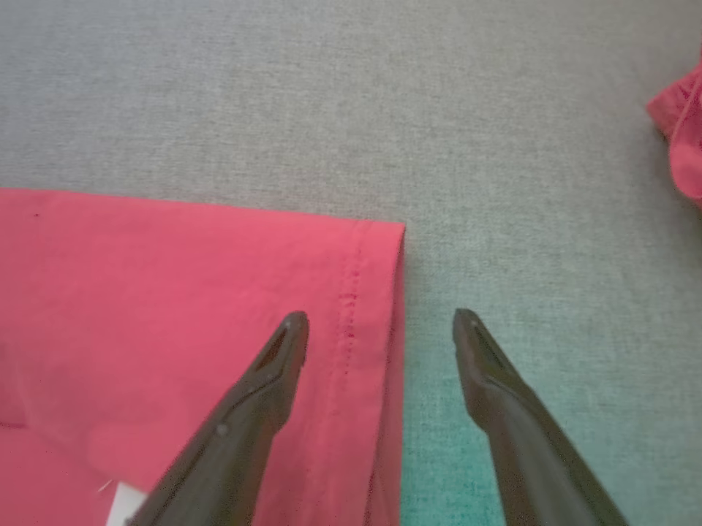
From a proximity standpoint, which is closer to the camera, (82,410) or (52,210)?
(82,410)

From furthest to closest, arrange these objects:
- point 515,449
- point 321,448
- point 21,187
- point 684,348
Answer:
point 21,187, point 684,348, point 321,448, point 515,449

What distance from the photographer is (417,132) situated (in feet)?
0.544

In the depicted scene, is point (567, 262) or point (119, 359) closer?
point (119, 359)

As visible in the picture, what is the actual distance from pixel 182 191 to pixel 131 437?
9.3 centimetres

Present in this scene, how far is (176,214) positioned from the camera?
5.47 inches

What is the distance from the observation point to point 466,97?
176 mm

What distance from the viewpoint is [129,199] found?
145mm

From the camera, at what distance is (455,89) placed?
17.9 centimetres

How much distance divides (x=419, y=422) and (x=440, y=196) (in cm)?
9.0

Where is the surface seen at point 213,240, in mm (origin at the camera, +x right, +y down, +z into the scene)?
(-49, -8, 133)

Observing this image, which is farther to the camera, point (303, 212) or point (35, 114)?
point (35, 114)

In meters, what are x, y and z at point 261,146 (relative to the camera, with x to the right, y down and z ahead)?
(-0.038, -0.050, 0.161)

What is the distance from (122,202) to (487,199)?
144mm

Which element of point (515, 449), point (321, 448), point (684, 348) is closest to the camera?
point (515, 449)

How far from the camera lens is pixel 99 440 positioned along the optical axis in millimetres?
108

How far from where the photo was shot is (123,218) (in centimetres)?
13.9

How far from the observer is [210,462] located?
6.0cm

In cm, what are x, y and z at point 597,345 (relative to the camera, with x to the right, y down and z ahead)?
(9.2, 3.1, 12.6)

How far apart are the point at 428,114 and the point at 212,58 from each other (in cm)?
11.0

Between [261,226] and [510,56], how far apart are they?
0.162 m

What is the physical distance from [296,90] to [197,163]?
0.191ft

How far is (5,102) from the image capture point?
177mm
